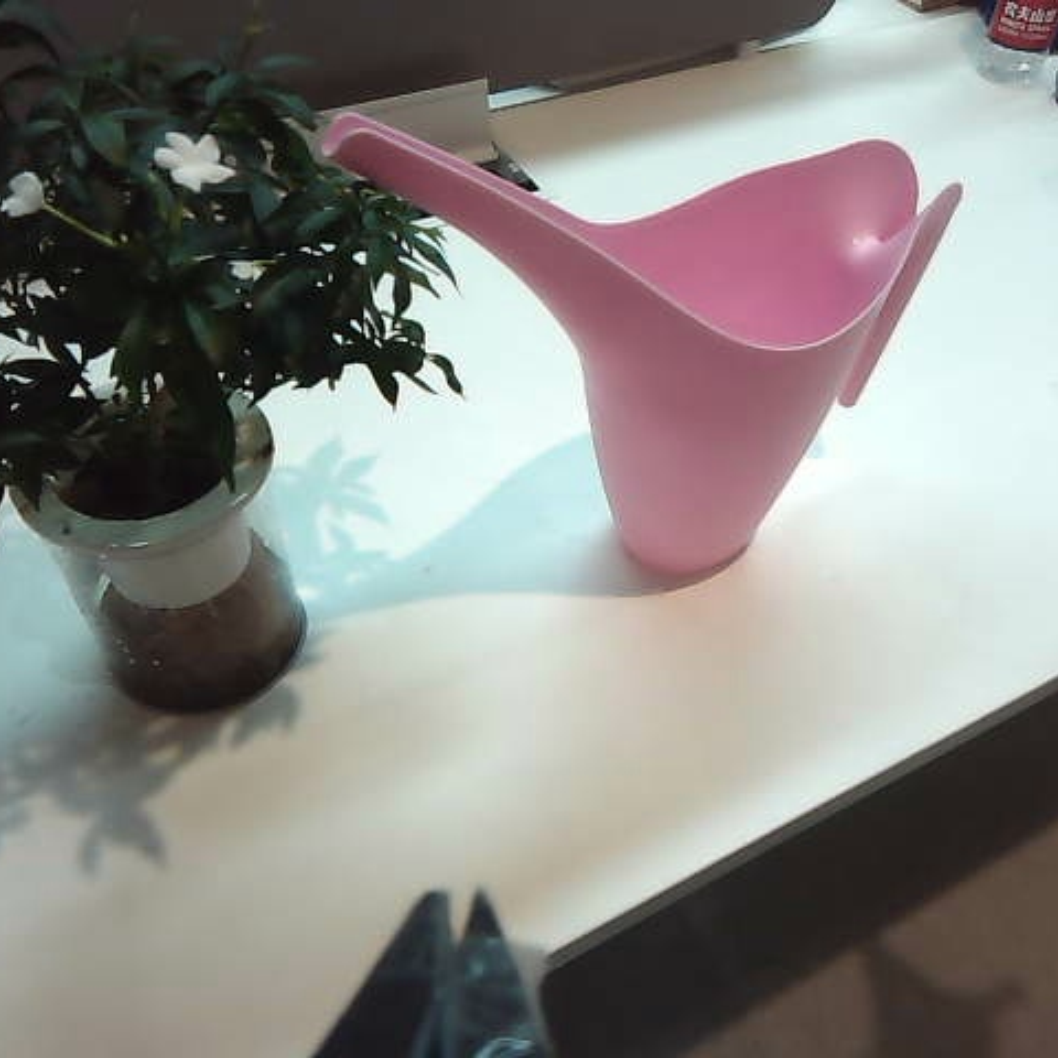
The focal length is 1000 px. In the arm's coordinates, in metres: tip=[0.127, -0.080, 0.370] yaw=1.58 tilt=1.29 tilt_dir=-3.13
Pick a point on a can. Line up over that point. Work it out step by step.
Can: at (713, 373)
Going straight down, the gripper lands: below the picture
Gap right in the picture ~ 0.076 m
Gap up in the picture ~ 0.317 m
Picture right, in the arm's axes = (cos(yaw), sin(yaw)) = (cos(1.58), sin(1.58)) = (-0.009, 1.000)
Picture up, in the arm's axes = (-sin(yaw), cos(yaw)) = (-1.000, -0.009)
Move = gap right * picture right + gap up * picture up = 0.076 * (-0.009, 1.000) + 0.317 * (-1.000, -0.009) = (-0.318, 0.073) m
New position = tip + move = (0.127, -0.080) + (-0.318, 0.073) = (-0.191, -0.007) m
Distance to move = sqrt((-0.318)**2 + 0.073**2) = 0.326 m
Lined up before moving (within 0.02 m)? 0.326 >= 0.02, so no
